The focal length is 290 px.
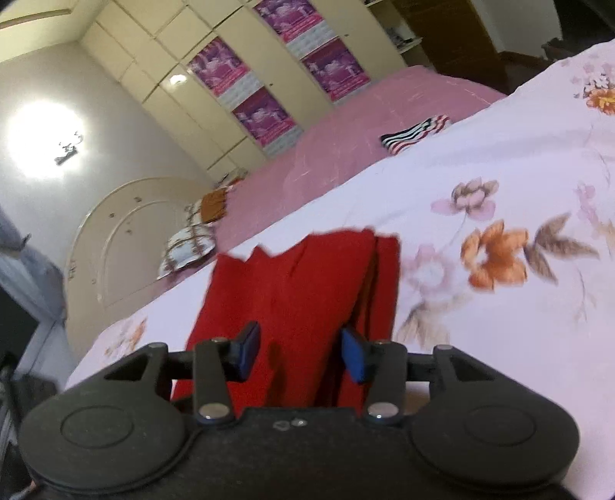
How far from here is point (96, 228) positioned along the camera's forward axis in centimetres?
137.7

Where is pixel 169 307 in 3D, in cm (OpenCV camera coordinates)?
(-24.8, 7.7, 49.3)

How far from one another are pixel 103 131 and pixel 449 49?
3.284 meters

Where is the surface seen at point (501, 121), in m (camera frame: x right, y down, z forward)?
(0.218, -0.158, 0.229)

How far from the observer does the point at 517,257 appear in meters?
0.152

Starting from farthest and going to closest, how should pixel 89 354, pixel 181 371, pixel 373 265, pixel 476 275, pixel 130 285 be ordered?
pixel 130 285 > pixel 89 354 > pixel 373 265 > pixel 476 275 > pixel 181 371

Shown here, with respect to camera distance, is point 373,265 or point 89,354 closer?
point 373,265

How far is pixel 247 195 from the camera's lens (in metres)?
1.776

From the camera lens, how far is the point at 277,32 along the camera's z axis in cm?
175.3

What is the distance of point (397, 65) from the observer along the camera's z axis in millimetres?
1925

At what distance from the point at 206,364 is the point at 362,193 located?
0.933ft

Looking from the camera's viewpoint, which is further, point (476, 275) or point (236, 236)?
point (236, 236)

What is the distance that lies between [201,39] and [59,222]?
1809 millimetres

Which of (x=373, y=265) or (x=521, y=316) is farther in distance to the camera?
(x=373, y=265)

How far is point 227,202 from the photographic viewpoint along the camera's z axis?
6.557 ft

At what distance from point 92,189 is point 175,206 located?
0.678m

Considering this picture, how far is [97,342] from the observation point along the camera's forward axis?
741 millimetres

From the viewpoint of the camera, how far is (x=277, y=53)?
188.2 cm

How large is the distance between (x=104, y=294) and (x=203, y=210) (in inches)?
34.74

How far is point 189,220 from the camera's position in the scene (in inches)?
76.75

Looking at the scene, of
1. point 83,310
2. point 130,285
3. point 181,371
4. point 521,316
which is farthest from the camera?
point 130,285

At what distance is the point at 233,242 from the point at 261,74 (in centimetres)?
161.4

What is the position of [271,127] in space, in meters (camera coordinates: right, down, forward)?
(-0.273, -1.231, 2.339)
